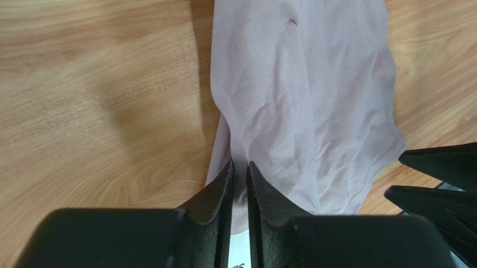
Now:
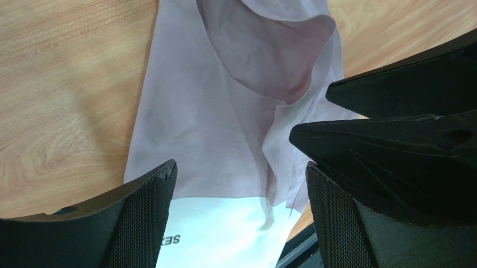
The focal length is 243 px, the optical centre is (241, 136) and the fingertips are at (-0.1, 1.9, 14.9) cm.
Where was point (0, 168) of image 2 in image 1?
[112, 192]
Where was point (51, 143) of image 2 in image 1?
[156, 171]
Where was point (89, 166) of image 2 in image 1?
[183, 193]
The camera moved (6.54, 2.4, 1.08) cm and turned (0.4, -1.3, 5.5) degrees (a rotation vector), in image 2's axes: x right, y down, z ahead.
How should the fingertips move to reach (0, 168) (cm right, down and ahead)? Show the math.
Match in image 1: (112, 192)
Lens distortion: small
With the camera's turn undone = (112, 192) rotated by (-0.4, 1.3, -5.5) degrees = (125, 205)
Disparity in x = 125 - 0 = 125 px
Pixels from centre = 125 - 241 = -116 px
Depth = (focal length × move right - pixels from centre × move ahead) / disparity = (243 × 6.54 - (-116) × 1.08) / 125 = (1589.22 - (-125.28)) / 125 = 1714.5 / 125 = 13.7 cm
Right of the camera ≈ -13.8 cm
Down from the camera ≈ 1.8 cm
From the fingertips = (right, down, depth) - fingertips = (-13.8, 1.8, 13.7) - (-0.1, 1.9, 14.9) = (-13.7, -0.1, -1.2) cm
If I closed now, would that point be between the fingertips? no
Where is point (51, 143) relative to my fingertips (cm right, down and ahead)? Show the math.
Match in image 1: (156, 171)
Lens distortion: small
With the camera's turn undone = (156, 171) rotated by (-0.4, 1.3, -5.5) degrees = (166, 180)
Disparity in x = 166 - 51 = 115 px
Pixels from centre = 166 - 241 = -75 px
Depth = (focal length × move right - pixels from centre × move ahead) / disparity = (243 × 6.54 - (-75) × 1.08) / 115 = (1589.22 - (-81)) / 115 = 1670.22 / 115 = 14.5 cm
Right of the camera ≈ -11.5 cm
Down from the camera ≈ 0.4 cm
From the fingertips = (right, down, depth) - fingertips = (-11.5, 0.4, 14.5) - (-0.1, 1.9, 14.9) = (-11.4, -1.5, -0.4) cm
If I closed now, would that point be between the fingertips? no
